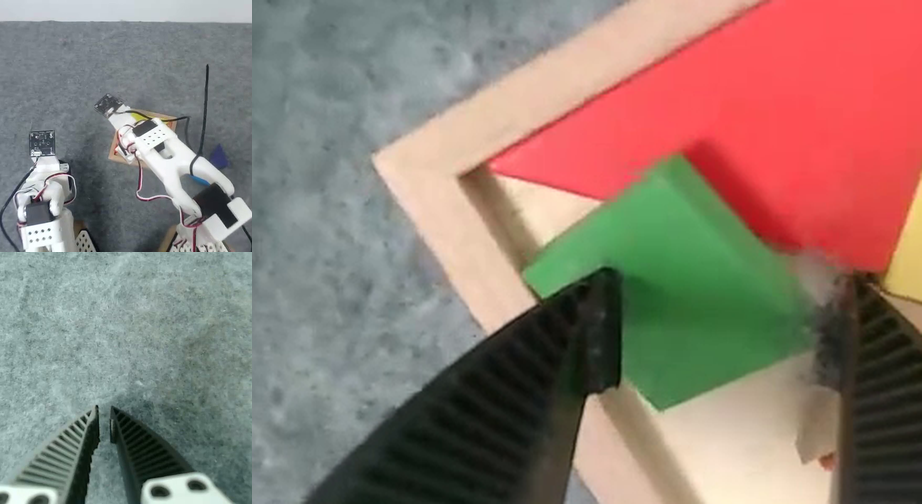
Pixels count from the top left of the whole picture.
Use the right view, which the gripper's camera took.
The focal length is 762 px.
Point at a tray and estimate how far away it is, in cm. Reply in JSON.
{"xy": [448, 194], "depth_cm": 12.6}
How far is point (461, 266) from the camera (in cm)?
12.8
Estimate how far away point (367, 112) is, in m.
0.131
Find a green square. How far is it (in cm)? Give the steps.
Location: (682, 295)
Endpoints: (595, 211), (758, 370)
Size in pixels = sqrt((758 - 595)^2 + (370 - 211)^2) = 228 px
Actual size: about 3.9 cm
Depth = focal length * actual size / size in pixels = 762 * 3.9 / 228 = 13.0 cm
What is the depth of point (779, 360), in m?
0.128
